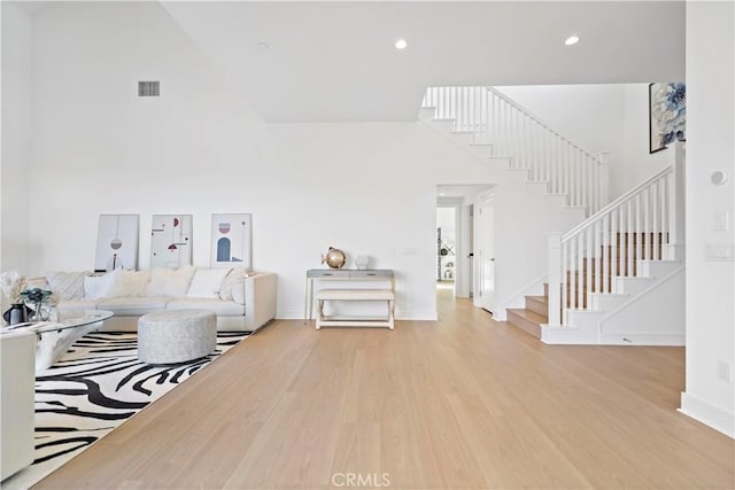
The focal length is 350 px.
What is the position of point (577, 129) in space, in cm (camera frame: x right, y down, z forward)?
(364, -201, 614)

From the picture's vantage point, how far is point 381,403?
2354mm

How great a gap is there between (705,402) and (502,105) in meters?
4.62

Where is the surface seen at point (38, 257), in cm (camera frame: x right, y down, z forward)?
(-503, 19, 541)

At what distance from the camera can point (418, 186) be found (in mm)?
5203

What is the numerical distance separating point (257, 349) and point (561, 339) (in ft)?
10.8

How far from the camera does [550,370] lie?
9.97ft

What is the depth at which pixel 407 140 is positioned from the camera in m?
5.21

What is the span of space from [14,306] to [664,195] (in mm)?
6360

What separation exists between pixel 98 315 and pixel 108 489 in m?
2.15

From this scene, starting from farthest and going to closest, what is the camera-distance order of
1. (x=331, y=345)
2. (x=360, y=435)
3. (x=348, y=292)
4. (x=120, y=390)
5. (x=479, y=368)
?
(x=348, y=292)
(x=331, y=345)
(x=479, y=368)
(x=120, y=390)
(x=360, y=435)

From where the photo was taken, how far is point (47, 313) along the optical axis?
9.54ft

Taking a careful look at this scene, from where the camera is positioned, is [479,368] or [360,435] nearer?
[360,435]

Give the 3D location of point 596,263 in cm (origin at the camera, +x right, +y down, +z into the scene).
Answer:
(261, 21, 403)

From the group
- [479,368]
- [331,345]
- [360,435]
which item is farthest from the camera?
[331,345]

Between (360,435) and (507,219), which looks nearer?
(360,435)

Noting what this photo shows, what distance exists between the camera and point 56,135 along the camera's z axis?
5523 millimetres

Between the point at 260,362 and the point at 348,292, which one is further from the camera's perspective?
the point at 348,292

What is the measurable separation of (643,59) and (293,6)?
342 cm

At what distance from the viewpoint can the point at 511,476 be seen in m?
1.58

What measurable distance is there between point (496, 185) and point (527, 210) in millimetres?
585

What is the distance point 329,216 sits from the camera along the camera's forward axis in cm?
527

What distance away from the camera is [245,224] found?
5312 mm
